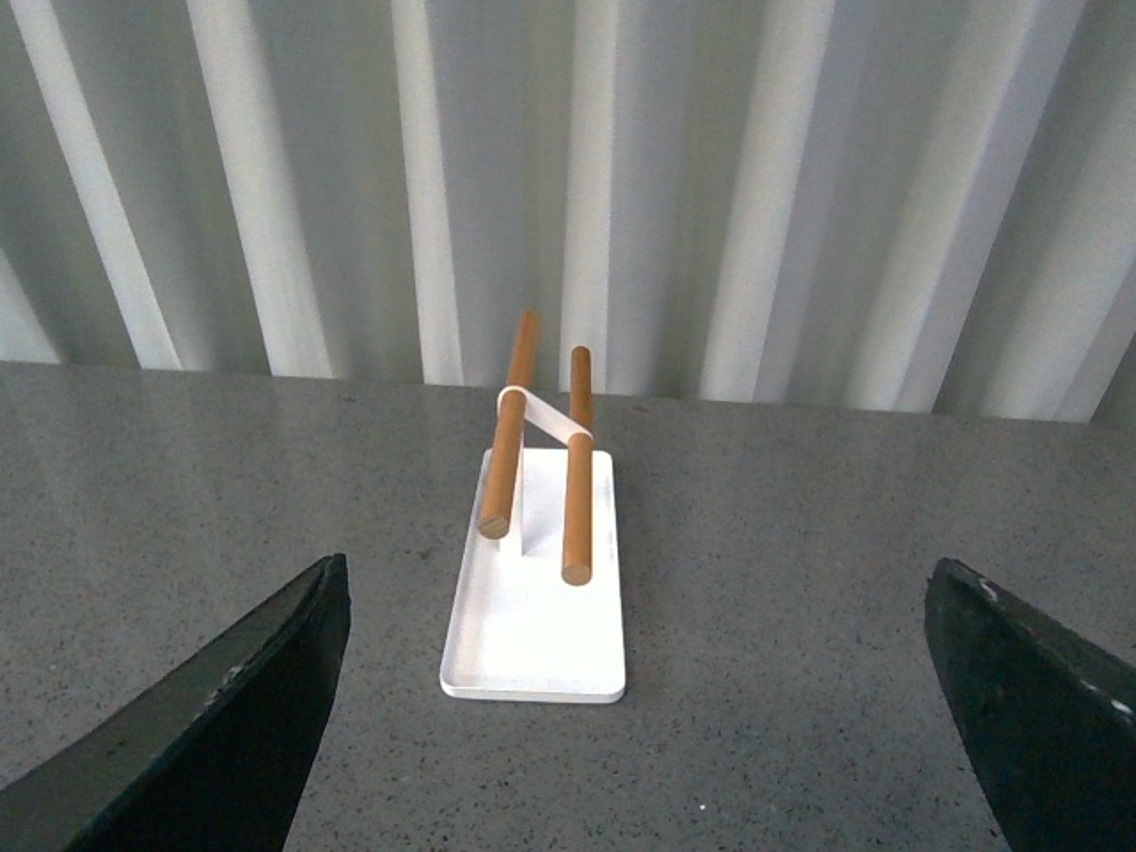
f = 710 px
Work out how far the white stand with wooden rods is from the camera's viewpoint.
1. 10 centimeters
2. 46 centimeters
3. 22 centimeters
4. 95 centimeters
2
